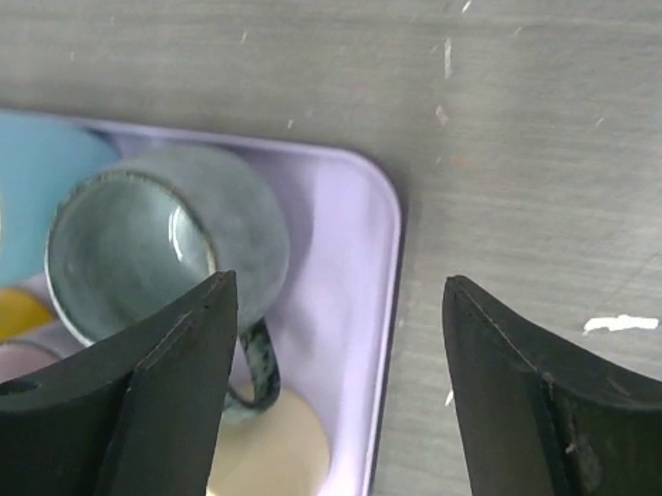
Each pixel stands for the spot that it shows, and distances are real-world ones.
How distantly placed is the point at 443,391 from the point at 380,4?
19.6 centimetres

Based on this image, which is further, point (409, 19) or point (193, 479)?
point (409, 19)

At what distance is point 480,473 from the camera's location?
0.11m

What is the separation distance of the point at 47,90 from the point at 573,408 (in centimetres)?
34.1

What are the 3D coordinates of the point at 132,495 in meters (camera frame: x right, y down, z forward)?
(-0.028, 0.035, 0.080)

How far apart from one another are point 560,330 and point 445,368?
0.197 ft

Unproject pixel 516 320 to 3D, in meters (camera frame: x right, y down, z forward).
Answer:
(0.035, 0.014, 0.106)

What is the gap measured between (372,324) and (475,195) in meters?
0.09

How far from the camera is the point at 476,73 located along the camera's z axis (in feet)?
0.84

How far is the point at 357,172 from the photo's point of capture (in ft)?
0.92

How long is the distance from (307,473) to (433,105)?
7.46 inches

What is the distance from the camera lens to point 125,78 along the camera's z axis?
1.009 feet

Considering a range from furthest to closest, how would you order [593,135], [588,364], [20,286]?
[20,286]
[593,135]
[588,364]

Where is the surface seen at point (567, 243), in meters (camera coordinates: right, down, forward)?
(0.112, -0.002, 0.260)

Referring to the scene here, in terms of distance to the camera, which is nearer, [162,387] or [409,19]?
[162,387]

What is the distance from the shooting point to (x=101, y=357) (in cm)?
9.0

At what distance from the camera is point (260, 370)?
0.893 feet

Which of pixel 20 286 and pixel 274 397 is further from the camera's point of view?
pixel 20 286

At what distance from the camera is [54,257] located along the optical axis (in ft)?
0.79

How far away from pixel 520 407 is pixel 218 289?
7.5 cm

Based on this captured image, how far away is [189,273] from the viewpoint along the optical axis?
0.31 m

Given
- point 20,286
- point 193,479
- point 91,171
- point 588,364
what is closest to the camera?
point 588,364

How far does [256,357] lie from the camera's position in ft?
0.90
